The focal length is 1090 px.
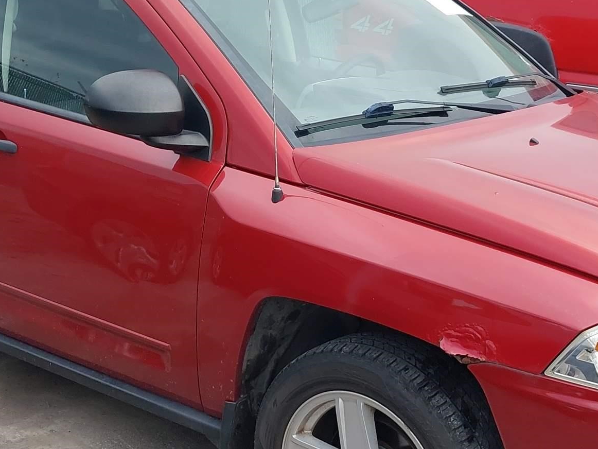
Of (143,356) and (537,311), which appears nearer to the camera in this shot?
(537,311)

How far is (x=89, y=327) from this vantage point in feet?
11.6

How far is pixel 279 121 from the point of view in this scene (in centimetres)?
311

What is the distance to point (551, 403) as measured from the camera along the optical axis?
97.5 inches

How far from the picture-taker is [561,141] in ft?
10.8

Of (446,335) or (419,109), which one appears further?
(419,109)

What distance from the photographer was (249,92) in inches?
124

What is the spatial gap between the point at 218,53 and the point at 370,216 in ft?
2.43

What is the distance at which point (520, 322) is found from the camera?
98.5 inches

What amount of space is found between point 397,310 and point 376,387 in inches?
8.2

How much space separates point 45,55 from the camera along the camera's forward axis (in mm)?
3633

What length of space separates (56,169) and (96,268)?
34 centimetres

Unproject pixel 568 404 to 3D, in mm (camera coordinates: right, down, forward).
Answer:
(607, 405, 2450)

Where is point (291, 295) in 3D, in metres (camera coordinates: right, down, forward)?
(-0.02, 0.19, 2.91)

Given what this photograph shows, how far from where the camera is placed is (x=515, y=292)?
99.7 inches

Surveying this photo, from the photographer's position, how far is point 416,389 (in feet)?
8.75

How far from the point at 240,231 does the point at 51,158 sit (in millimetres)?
818

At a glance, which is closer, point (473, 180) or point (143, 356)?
point (473, 180)

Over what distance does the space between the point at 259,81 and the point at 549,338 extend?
1.20m

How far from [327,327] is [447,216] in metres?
0.61

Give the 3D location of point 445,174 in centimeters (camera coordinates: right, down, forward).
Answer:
(39, -13, 288)
